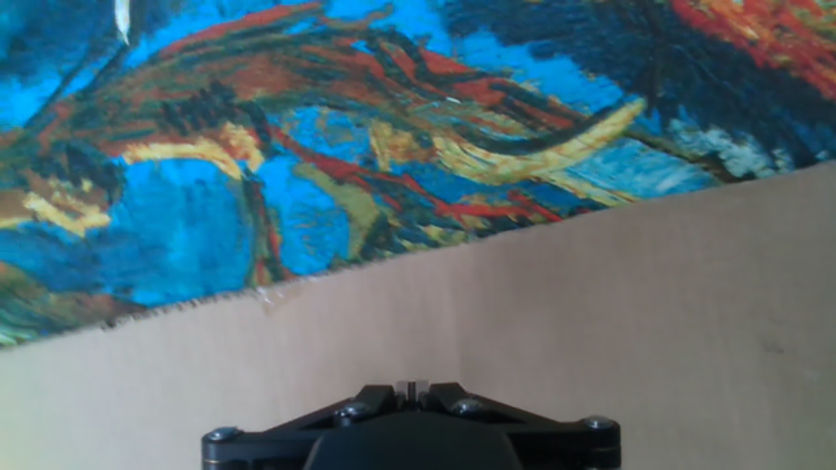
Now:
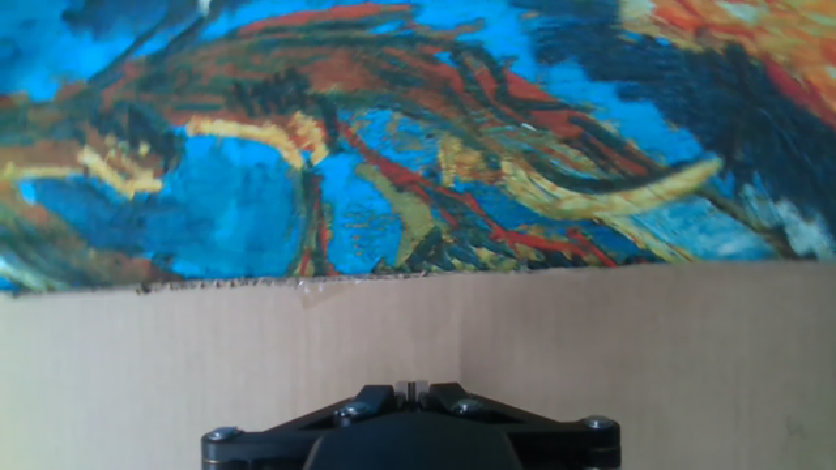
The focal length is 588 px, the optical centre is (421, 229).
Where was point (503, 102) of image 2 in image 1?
[424, 80]
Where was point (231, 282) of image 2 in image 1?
[192, 302]
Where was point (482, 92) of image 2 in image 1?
[403, 73]
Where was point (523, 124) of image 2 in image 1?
[447, 98]
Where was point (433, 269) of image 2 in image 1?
[385, 255]
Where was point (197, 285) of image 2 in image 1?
[159, 311]
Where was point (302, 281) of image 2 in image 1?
[260, 289]
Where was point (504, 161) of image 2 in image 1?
[436, 137]
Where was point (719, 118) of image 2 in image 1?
[634, 59]
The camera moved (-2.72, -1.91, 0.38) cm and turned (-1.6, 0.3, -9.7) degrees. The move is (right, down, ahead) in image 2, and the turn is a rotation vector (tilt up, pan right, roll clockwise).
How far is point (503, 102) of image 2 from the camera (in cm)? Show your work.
In image 1: (424, 80)
Lens distortion: small
Without the rotation = (424, 80) rotated by (1.6, -0.3, 9.7) degrees = (448, 65)
Disparity in x = 448 − 503 = -55 px
Pixels from centre = 448 − 421 = 27 px
Depth = (focal length × move right − pixels from centre × move ahead) / disparity = (588 × (-2.72) − 27 × 0.38) / (-55) = (-1599.36 − 10.26) / (-55) = -1609.62 / (-55) = 29.3 cm
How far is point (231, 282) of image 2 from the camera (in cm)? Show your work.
In image 1: (192, 302)
Lens distortion: small
Without the rotation = (192, 302) rotated by (1.6, -0.3, 9.7) degrees = (181, 246)
Disparity in x = 181 − 231 = -50 px
Pixels from centre = 181 − 421 = -240 px
Depth = (focal length × move right − pixels from centre × move ahead) / disparity = (588 × (-2.72) − (-240) × 0.38) / (-50) = (-1599.36 − (-91.2)) / (-50) = -1508.16 / (-50) = 30.2 cm
